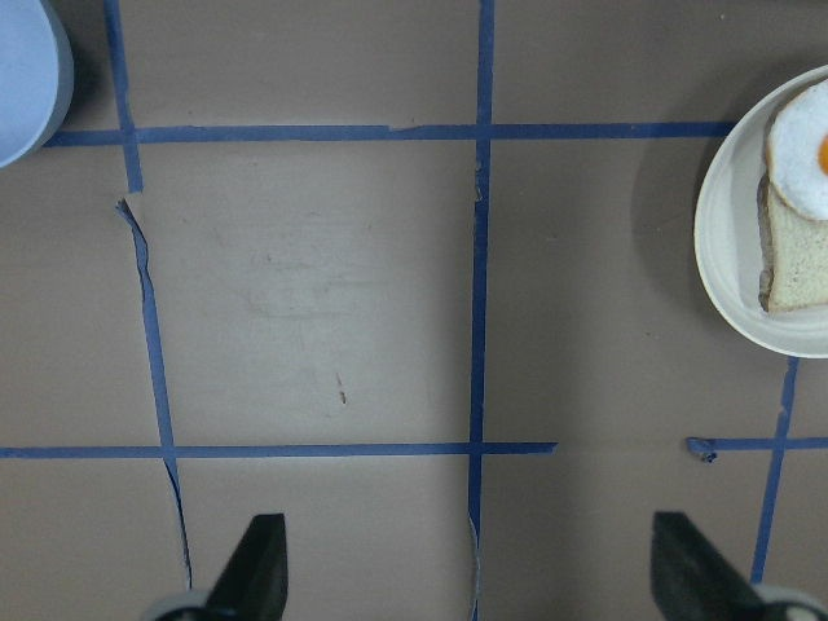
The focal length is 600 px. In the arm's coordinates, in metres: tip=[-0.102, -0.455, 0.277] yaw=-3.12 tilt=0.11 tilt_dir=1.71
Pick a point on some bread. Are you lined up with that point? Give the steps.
Bread: at (795, 239)
Going straight down, the gripper lands at: (431, 304)
Error right in the image ≈ 0.247 m
Error up in the image ≈ 0.043 m
Image right, in the arm's axes = (cos(yaw), sin(yaw)) = (cos(-3.12), sin(-3.12)) = (-1.000, -0.022)
Image up, in the arm's axes = (-sin(yaw), cos(yaw)) = (0.022, -1.000)
Move = error right * image right + error up * image up = 0.247 * (-1.000, -0.022) + 0.043 * (0.022, -1.000) = (-0.246, -0.048) m
New position = tip + move = (-0.102, -0.455) + (-0.246, -0.048) = (-0.348, -0.503) m
Length of the move = sqrt((-0.246)^2 + (-0.048)^2) = 0.251 m
Lined up (within 0.02 m)? 0.251 >= 0.02, so no
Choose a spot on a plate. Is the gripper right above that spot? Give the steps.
Plate: at (729, 251)
Going straight down, the gripper lands at: (431, 304)
Error right in the image ≈ 0.209 m
Error up in the image ≈ 0.034 m
Image right, in the arm's axes = (cos(yaw), sin(yaw)) = (cos(-3.12), sin(-3.12)) = (-1.000, -0.022)
Image up, in the arm's axes = (-sin(yaw), cos(yaw)) = (0.022, -1.000)
Move = error right * image right + error up * image up = 0.209 * (-1.000, -0.022) + 0.034 * (0.022, -1.000) = (-0.208, -0.039) m
New position = tip + move = (-0.102, -0.455) + (-0.208, -0.039) = (-0.310, -0.494) m
Length of the move = sqrt((-0.208)^2 + (-0.039)^2) = 0.212 m
Lined up (within 0.02 m)? 0.212 >= 0.02, so no
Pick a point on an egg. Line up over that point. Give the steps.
Egg: at (797, 139)
Going straight down, the gripper lands at: (431, 304)
Error right in the image ≈ 0.235 m
Error up in the image ≈ 0.109 m
Image right, in the arm's axes = (cos(yaw), sin(yaw)) = (cos(-3.12), sin(-3.12)) = (-1.000, -0.022)
Image up, in the arm's axes = (-sin(yaw), cos(yaw)) = (0.022, -1.000)
Move = error right * image right + error up * image up = 0.235 * (-1.000, -0.022) + 0.109 * (0.022, -1.000) = (-0.233, -0.114) m
New position = tip + move = (-0.102, -0.455) + (-0.233, -0.114) = (-0.335, -0.569) m
Length of the move = sqrt((-0.233)^2 + (-0.114)^2) = 0.259 m
Lined up before the move (within 0.02 m)? 0.259 >= 0.02, so no
